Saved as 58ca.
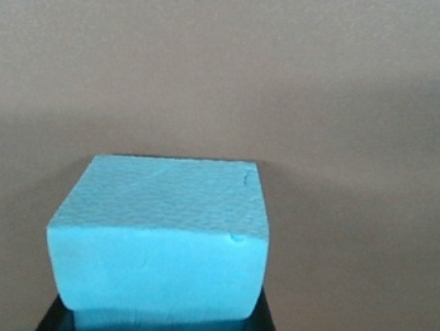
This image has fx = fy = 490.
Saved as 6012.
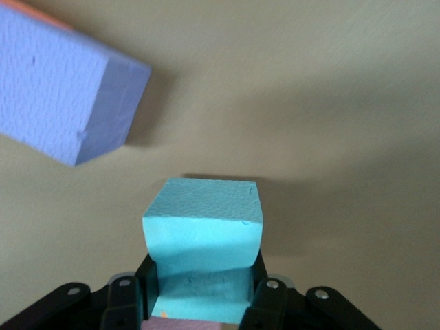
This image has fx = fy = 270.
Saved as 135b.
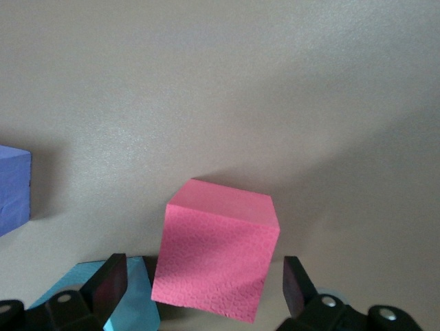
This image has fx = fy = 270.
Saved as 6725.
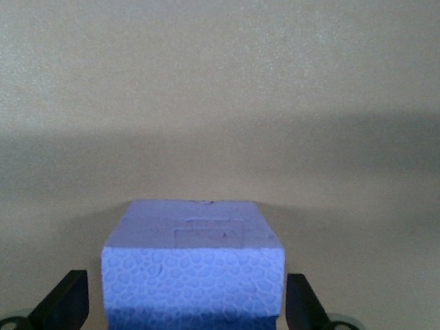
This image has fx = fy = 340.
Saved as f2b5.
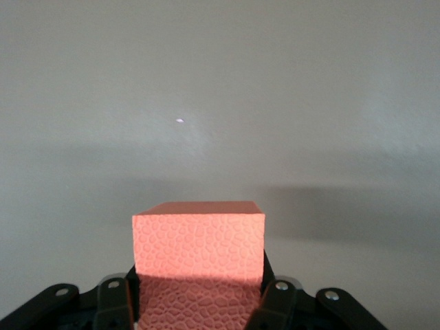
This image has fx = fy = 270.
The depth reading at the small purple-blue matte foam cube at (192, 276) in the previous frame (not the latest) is 10.7 cm.
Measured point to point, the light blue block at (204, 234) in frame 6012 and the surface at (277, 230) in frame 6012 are 9.2 cm apart.
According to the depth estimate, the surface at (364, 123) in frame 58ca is 18.5 cm from the camera.
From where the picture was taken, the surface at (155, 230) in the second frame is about 12.9 cm away.
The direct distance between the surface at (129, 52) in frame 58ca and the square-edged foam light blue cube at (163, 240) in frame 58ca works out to 8.1 cm.
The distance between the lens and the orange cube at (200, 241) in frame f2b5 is 12.2 cm.
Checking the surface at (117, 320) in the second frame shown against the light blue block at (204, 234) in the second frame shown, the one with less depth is the surface at (117, 320) in the second frame shown.
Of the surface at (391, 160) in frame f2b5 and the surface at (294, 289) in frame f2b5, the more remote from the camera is the surface at (391, 160) in frame f2b5.
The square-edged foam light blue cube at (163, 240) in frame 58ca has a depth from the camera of 12.4 cm.
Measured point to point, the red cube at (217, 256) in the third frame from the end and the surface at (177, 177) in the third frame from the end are 7.5 cm apart.
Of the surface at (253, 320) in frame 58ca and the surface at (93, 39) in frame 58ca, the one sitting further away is the surface at (93, 39) in frame 58ca.
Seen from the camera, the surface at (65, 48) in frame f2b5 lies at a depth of 36.6 cm.
